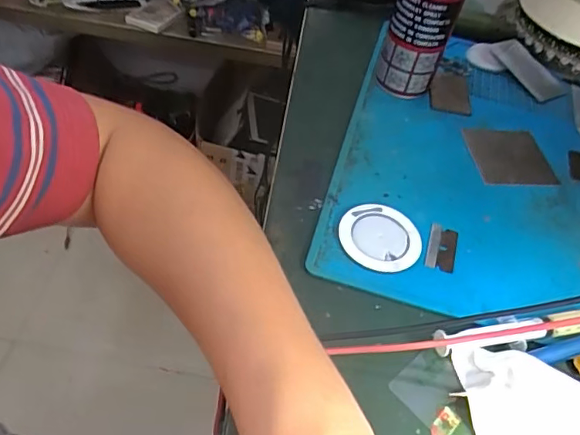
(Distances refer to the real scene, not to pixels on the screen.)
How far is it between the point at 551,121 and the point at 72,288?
1.038 meters

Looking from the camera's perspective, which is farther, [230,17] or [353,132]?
[230,17]

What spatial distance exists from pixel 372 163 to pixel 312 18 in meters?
0.216

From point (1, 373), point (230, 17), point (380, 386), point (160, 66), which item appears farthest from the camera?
point (160, 66)

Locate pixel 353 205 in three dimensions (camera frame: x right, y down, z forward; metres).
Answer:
(0.046, -0.009, 0.375)

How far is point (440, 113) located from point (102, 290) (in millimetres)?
961

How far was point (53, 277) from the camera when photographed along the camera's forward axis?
116.8 cm

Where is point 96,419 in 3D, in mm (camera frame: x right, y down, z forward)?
(-390, 409, 1049)

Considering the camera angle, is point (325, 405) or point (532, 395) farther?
point (532, 395)

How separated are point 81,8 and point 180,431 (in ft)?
2.734

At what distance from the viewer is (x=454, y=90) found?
479 mm

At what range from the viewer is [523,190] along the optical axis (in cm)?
41.0

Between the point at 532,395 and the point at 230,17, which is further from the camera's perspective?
the point at 230,17

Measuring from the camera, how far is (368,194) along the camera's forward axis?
0.382m

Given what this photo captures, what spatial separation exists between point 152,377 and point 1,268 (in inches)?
16.52

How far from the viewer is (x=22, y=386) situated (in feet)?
3.407

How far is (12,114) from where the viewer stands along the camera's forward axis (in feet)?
0.810

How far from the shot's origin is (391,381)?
29.5 centimetres

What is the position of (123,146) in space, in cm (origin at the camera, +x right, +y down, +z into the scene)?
(-9.0, -3.9, 28.2)

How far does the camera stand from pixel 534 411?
283 millimetres

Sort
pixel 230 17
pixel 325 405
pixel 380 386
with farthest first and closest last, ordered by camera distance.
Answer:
1. pixel 230 17
2. pixel 380 386
3. pixel 325 405

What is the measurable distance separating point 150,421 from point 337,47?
85.2 cm

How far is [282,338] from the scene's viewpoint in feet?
0.693
